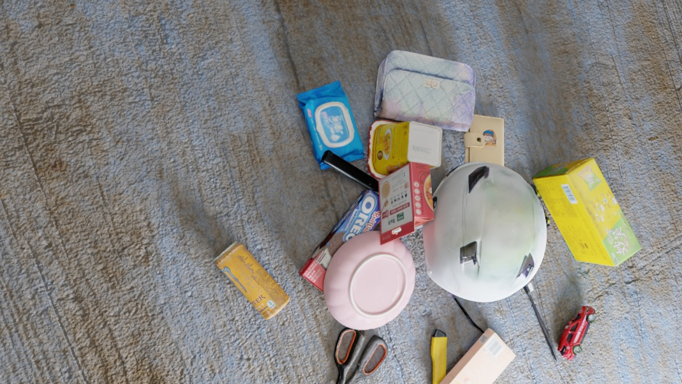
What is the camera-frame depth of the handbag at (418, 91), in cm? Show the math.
Opposite edges: (376, 82), (475, 98)
Actual span parallel to the image plane ≈ 19.7 cm
Span in pixels = √((475 - 376)² + (98 - 82)²) = 100 px
Focal length ≈ 590 px
Depth = focal length · actual span / span in pixels = 590 · 19.7 / 100 = 116.2 cm
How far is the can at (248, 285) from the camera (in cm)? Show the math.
Opposite edges: (224, 250), (280, 310)
Actual span parallel to the image plane ≈ 14.9 cm
Span in pixels = √((280 - 224)² + (310 - 250)²) = 82 px
Depth = focal length · actual span / span in pixels = 590 · 14.9 / 82 = 107.2 cm
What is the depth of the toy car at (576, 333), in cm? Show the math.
Opposite edges: (587, 305), (565, 358)
Actual span parallel to the image plane ≈ 11.8 cm
Span in pixels = √((587 - 565)² + (358 - 305)²) = 57 px
Depth = focal length · actual span / span in pixels = 590 · 11.8 / 57 = 122.1 cm
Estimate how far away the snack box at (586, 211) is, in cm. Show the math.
Opposite edges: (560, 163), (614, 266)
Actual span parallel to the image plane ≈ 23.4 cm
Span in pixels = √((614 - 560)² + (266 - 163)²) = 116 px
Depth = focal length · actual span / span in pixels = 590 · 23.4 / 116 = 119.0 cm
